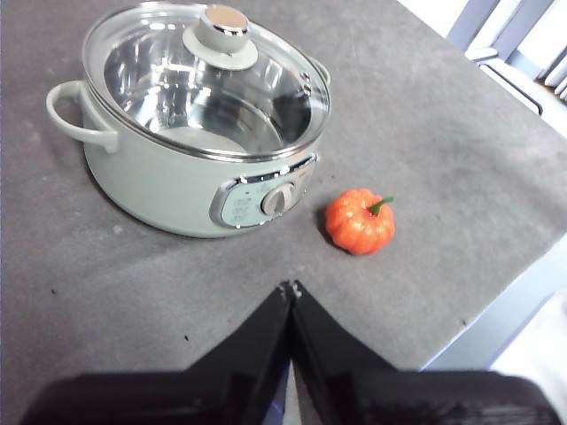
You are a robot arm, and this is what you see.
What side-to-side motion aligns the claw with the orange pumpkin, in millimeters? Use a full sentence.
Answer: To line the gripper up with the orange pumpkin, it needs to move 82 millimetres right.
How much should the claw move across and up or down to aim at the lid, in millimeters? Use a full sentence.
Answer: Before approaching the lid, the arm must first move 120 millimetres left and 49 millimetres up.
Is the pointing axis of your fingers within 30 millimetres of the knob near (278, 199)?
Answer: No.
How far must the arm move sideways so the gripper is aligned with the pot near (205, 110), in millimeters? Use a full sentence.
Answer: The side offset from the fingertips to the pot works out to 104 millimetres left.
Looking through the wrist camera, do I go up or down to face the pot head-on? Use a full sentence.
Answer: Aiming the end effector at the pot requires, in the camera image, a move up.
How far should I advance the hand so its fingertips are level with the orange pumpkin, in millimeters? Use a full sentence.
Answer: Measured along the approach axis, the fingertips are short of the orange pumpkin by 313 millimetres.
